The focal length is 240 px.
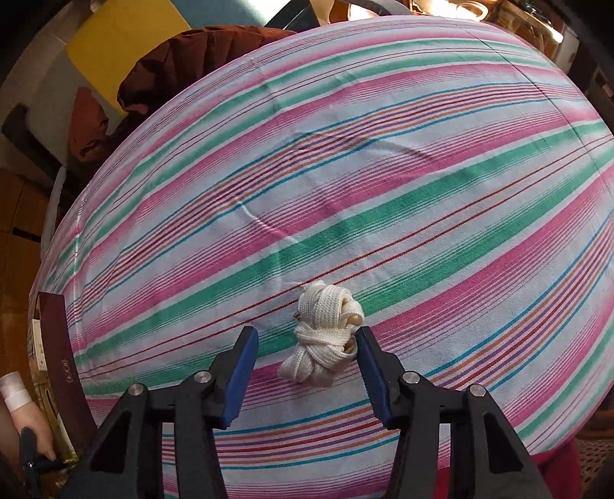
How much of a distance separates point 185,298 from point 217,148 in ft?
0.427

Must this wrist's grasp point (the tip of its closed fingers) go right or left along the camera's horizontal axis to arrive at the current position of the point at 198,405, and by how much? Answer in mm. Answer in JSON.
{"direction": "left", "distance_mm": 34}

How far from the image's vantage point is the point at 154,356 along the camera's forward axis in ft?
0.528

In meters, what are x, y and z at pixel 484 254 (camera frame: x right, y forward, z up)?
(0.110, 0.114, 0.009)

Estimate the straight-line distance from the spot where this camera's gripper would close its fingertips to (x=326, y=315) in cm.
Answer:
2.8

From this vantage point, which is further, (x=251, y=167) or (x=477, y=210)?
(x=251, y=167)

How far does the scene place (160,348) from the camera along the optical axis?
160 millimetres

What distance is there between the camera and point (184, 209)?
175 millimetres

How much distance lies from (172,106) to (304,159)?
0.768ft

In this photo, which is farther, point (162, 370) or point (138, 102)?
point (138, 102)

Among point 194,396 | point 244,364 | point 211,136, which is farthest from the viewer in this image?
point 211,136

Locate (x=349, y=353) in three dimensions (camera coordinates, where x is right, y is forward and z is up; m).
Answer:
(0.021, 0.105, -0.040)

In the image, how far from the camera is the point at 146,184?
0.200m

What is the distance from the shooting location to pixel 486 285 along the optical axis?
11.1cm

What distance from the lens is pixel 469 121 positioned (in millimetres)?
126

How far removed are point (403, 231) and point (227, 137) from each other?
0.165 m

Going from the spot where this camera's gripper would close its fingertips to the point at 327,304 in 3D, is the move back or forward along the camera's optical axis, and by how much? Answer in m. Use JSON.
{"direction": "back", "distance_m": 0.022}

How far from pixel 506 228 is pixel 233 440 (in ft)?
0.794

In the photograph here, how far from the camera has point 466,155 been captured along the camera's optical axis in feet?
0.408

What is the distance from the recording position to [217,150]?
178mm

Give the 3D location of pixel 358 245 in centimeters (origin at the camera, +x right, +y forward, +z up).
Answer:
(3.1, 13.6, 1.4)

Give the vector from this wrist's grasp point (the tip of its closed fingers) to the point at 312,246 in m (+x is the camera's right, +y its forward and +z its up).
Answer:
(0.003, 0.014, 0.050)

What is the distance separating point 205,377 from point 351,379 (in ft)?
0.280

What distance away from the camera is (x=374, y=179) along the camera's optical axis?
0.457ft

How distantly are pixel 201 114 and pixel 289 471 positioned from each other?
0.336 metres

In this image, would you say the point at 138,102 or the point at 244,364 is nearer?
the point at 244,364

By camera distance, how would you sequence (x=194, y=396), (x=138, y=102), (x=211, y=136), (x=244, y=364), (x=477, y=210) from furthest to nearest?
1. (x=138, y=102)
2. (x=211, y=136)
3. (x=477, y=210)
4. (x=244, y=364)
5. (x=194, y=396)
